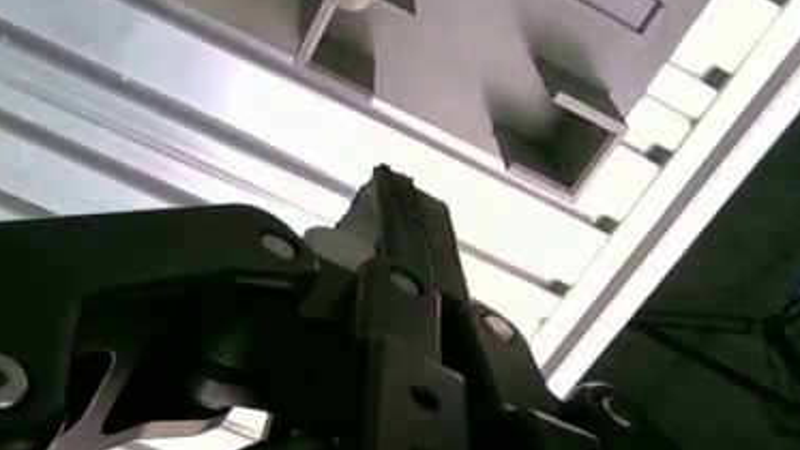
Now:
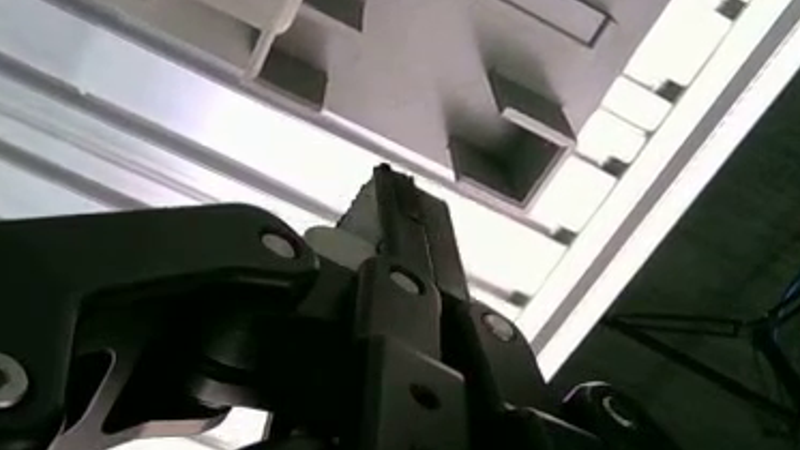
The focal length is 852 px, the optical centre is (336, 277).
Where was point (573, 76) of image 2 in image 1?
[622, 62]
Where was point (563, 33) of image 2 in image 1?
[613, 19]
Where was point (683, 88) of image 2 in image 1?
[728, 76]
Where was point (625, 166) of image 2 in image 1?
[669, 154]
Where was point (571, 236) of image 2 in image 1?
[613, 225]
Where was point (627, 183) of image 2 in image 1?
[669, 172]
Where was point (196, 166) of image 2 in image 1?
[238, 153]
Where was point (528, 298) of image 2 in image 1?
[567, 288]
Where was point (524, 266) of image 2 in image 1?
[564, 255]
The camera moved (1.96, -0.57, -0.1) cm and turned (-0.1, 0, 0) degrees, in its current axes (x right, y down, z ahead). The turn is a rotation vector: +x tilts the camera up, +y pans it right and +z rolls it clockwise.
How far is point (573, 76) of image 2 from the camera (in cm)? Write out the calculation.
Match in image 1: (622, 62)
Lens distortion: small
Without the rotation = (622, 62) rotated by (0.1, 0, 0) degrees = (622, 60)
Shift in x = 622 - 573 = 49 px
Pixels from centre = 622 - 336 = 286 px
Depth = (focal length * move right - pixels from centre * move ahead) / shift = (852 * 1.96 - 286 * (-0.1)) / 49 = (1669.92 - (-28.6)) / 49 = 1698.52 / 49 = 34.7 cm
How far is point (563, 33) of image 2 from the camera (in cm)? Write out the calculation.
Match in image 1: (613, 19)
Lens distortion: small
Without the rotation = (613, 19) rotated by (0.1, 0, 0) degrees = (613, 17)
Shift in x = 613 - 563 = 50 px
Pixels from centre = 613 - 336 = 277 px
Depth = (focal length * move right - pixels from centre * move ahead) / shift = (852 * 1.96 - 277 * (-0.1)) / 50 = (1669.92 - (-27.7)) / 50 = 1697.62 / 50 = 34.0 cm
